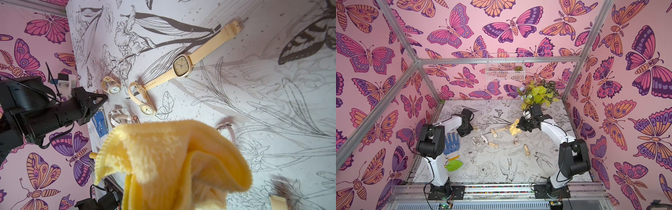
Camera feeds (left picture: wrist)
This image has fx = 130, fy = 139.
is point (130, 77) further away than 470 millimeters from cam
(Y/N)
N

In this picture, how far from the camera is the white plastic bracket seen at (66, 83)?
352 millimeters

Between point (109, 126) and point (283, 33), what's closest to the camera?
Point (283, 33)

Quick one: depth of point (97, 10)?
368 millimeters

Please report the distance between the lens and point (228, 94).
188 millimeters

